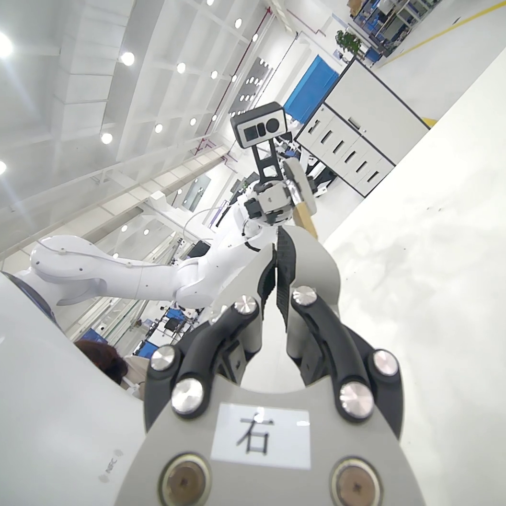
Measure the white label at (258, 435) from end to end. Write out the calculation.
Physical size ≈ 2.1 cm
Edges: (215, 431), (310, 440)
Size in pixels = √((310 - 215)² + (440 - 431)²) = 95 px
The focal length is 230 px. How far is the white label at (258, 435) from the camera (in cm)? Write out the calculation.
Depth = focal length × physical size / size in pixels = 230 × 2.1 / 95 = 5.1 cm
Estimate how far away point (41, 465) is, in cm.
23.1
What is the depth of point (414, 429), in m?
0.185
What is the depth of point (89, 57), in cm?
270.5
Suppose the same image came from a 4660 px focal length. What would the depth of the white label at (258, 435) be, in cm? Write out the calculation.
Depth = focal length × physical size / size in pixels = 4660 × 2.1 / 95 = 103.0 cm
